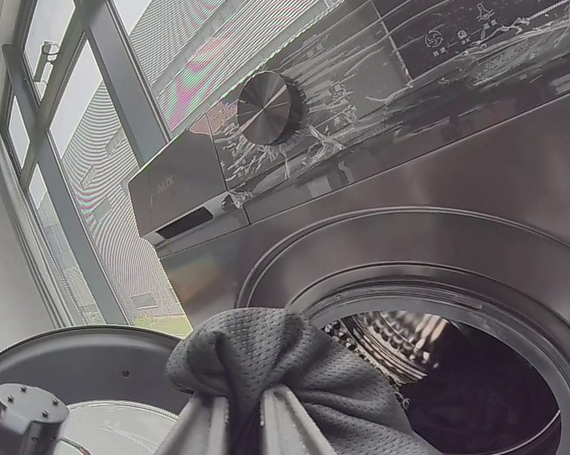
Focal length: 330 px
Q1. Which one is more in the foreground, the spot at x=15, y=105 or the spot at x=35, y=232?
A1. The spot at x=15, y=105.

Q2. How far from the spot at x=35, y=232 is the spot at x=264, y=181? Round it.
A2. 375 cm.

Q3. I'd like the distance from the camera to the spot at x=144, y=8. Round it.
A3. 119 cm.

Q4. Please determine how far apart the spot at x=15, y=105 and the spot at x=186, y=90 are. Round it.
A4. 254 cm.

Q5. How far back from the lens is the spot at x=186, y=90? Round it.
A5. 121 cm.

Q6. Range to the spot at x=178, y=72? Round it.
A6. 121 cm.

